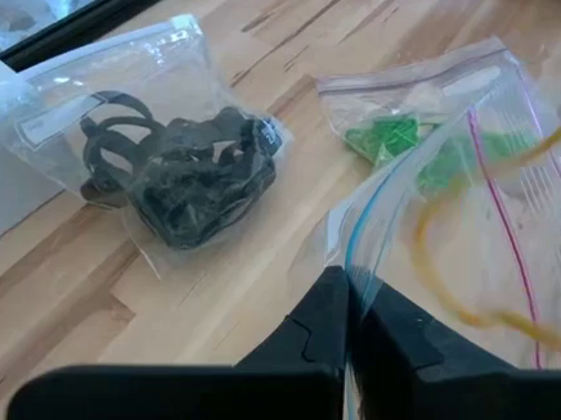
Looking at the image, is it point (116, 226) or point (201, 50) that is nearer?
point (116, 226)

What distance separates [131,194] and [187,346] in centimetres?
9.2

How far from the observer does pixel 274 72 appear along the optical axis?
37.6cm

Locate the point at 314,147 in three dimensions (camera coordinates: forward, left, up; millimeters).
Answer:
(326, -27, 49)

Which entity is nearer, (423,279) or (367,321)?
(367,321)

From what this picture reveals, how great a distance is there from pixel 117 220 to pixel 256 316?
0.390 ft

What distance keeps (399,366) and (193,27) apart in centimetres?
31.5

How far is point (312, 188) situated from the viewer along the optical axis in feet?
0.996

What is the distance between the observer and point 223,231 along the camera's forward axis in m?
0.261

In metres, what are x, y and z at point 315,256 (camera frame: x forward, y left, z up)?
(0.273, -0.023, -0.030)

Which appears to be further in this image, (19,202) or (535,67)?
(535,67)

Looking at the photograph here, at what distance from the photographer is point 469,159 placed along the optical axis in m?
0.319

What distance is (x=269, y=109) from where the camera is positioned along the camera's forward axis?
350 millimetres

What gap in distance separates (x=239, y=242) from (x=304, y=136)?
0.106 metres

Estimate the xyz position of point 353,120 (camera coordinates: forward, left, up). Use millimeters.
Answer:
(343, -60, 74)

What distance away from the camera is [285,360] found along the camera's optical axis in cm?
6.0

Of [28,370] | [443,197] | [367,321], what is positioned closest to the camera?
[367,321]

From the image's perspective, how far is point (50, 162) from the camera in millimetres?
249

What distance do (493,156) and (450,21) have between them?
0.604ft

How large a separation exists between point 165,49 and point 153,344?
0.203m

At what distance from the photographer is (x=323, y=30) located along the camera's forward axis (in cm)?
41.2

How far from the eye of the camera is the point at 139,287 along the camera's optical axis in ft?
0.855

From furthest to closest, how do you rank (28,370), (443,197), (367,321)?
(443,197), (28,370), (367,321)
